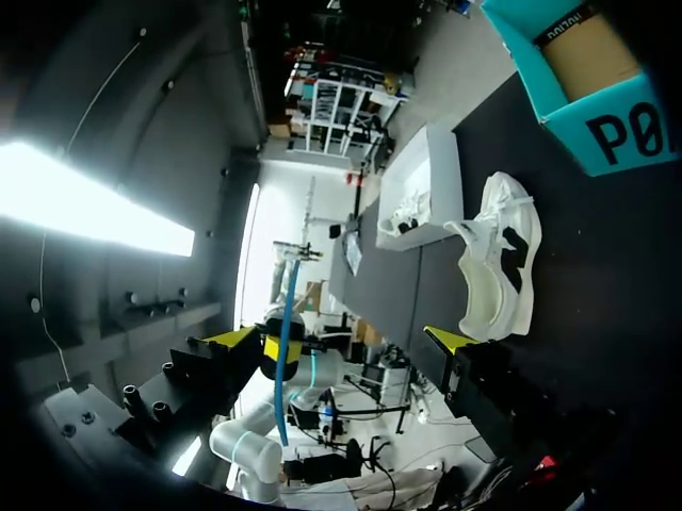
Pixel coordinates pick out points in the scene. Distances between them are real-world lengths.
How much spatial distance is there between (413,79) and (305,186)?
10.571 feet

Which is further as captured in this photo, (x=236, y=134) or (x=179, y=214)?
(x=236, y=134)

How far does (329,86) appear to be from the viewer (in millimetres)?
2756

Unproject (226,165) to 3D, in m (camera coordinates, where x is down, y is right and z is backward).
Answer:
(-1.918, -2.606, -4.328)

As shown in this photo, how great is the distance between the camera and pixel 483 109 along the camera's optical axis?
385 millimetres

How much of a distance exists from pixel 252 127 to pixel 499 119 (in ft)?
15.904

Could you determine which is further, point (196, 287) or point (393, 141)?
point (196, 287)

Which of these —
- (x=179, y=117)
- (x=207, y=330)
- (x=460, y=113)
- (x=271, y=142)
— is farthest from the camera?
(x=271, y=142)

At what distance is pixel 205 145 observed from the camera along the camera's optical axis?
3.227 metres

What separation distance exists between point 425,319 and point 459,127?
55.2cm

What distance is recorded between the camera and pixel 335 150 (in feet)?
15.722

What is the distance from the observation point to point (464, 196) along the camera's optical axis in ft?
1.586

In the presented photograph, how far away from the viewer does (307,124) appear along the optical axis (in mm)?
3883

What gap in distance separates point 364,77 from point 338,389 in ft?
13.441

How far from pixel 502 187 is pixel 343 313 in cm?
431.6

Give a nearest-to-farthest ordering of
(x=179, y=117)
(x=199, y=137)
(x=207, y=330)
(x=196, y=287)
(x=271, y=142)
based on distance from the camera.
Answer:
1. (x=179, y=117)
2. (x=199, y=137)
3. (x=196, y=287)
4. (x=207, y=330)
5. (x=271, y=142)

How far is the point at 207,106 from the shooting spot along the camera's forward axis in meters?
2.806

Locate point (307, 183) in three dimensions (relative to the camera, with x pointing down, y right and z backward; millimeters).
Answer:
(-1515, -794, -4883)

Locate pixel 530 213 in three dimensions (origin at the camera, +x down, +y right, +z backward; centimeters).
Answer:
(-5.9, 29.3, -26.0)

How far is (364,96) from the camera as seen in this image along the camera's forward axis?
3230 mm

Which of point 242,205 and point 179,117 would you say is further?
point 242,205

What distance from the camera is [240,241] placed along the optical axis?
4.525 meters

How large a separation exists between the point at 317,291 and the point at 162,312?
9.394 ft
